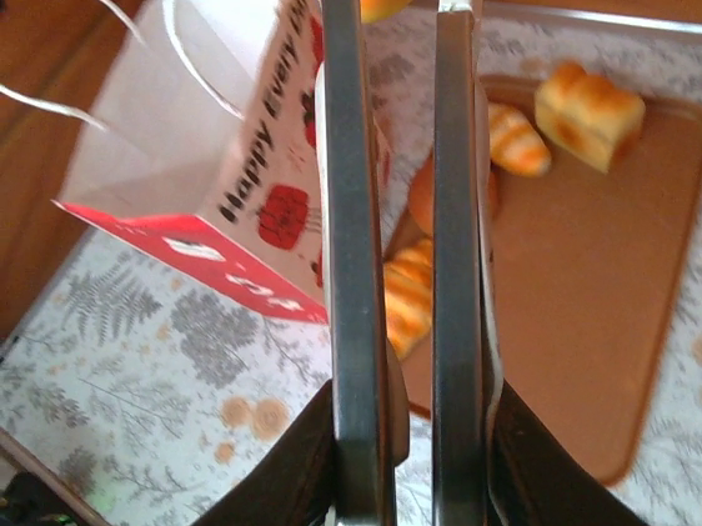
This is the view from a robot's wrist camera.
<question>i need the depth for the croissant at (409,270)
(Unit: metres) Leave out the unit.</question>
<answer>0.456</answer>
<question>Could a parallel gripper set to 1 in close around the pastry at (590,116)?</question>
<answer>no</answer>
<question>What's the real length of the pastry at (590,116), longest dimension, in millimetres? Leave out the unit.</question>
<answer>108</answer>
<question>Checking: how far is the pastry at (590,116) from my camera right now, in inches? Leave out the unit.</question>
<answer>17.3</answer>
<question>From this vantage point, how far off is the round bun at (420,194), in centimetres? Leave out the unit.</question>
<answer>48.6</answer>
